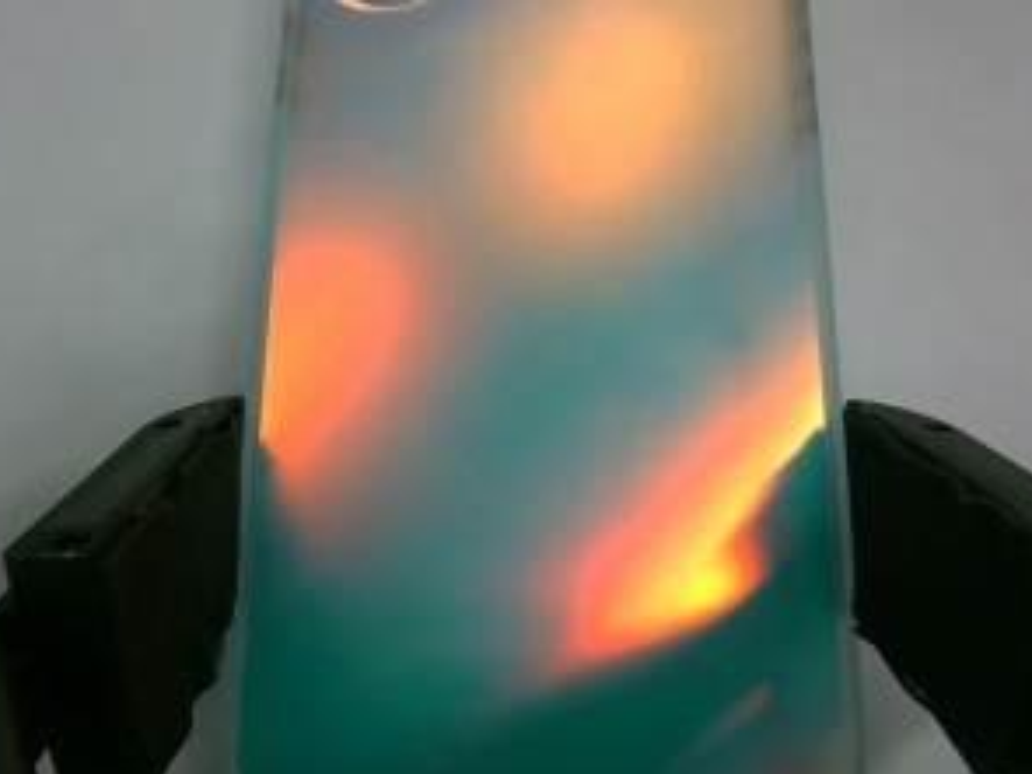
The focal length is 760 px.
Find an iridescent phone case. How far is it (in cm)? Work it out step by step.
Position in the image: (536, 646)
Opposite edges: (260, 420), (830, 420)
Apparent size = 830 - 260 = 570 px
Real size ≈ 6.4 cm
Depth = focal length × real size / apparent size = 760 × 6.4 / 570 = 8.5 cm
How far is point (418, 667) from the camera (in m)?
0.08
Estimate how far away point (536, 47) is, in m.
0.10
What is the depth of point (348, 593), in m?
0.08
